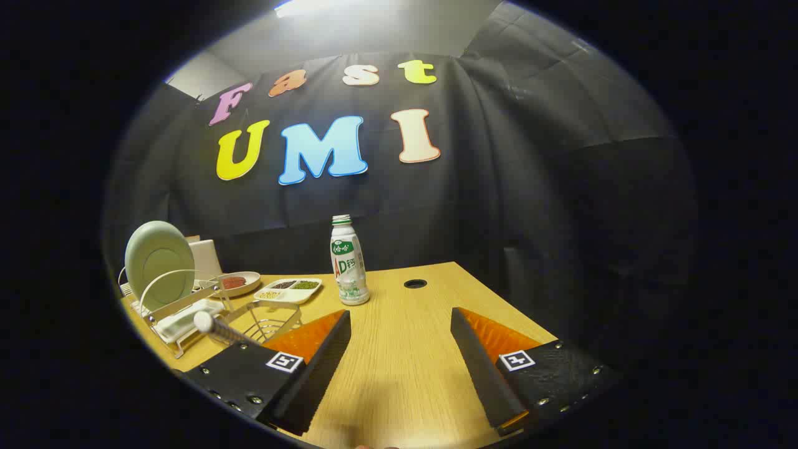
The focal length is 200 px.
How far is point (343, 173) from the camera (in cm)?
69.9
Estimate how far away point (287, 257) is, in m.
0.665
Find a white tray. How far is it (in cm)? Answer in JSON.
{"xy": [287, 290], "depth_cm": 37.9}
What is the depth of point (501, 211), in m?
0.705
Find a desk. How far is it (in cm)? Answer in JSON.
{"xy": [399, 349], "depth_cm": 19.8}
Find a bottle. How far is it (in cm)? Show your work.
Position in the image: (348, 261)
Opposite edges: (331, 263), (363, 257)
Span in pixels = √((363 − 331)² + (263 − 257)²) = 33 px
True span ≈ 6.0 cm
Distance from the camera = focal length × true span / span in pixels = 200 × 6.0 / 33 = 36.4 cm
